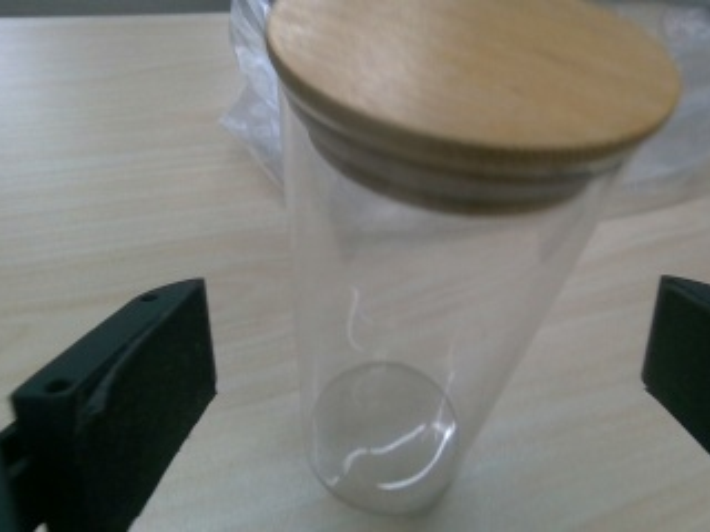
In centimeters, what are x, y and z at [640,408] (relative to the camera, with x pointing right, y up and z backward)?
(13.4, -6.7, -21.8)

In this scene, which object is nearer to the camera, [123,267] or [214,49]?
[123,267]

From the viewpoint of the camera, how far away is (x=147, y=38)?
0.43 meters

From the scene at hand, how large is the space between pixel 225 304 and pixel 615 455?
19.3 centimetres

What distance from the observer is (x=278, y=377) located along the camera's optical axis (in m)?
0.22

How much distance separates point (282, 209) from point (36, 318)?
0.14m

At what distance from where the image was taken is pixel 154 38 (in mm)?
433

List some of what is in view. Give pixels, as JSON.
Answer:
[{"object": "jar", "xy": [411, 333]}]

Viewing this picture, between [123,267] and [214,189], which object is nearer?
[123,267]

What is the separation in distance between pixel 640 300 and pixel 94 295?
29.1 centimetres

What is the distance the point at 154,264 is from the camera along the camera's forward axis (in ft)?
0.84

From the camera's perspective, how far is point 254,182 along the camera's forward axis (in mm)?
307

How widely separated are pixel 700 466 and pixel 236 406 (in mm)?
204

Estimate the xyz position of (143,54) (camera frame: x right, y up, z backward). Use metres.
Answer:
(-0.176, 0.177, -0.411)

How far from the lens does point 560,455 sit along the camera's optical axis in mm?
202

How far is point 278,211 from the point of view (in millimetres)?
290

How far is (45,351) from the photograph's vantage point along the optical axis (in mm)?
220

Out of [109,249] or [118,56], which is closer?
[109,249]
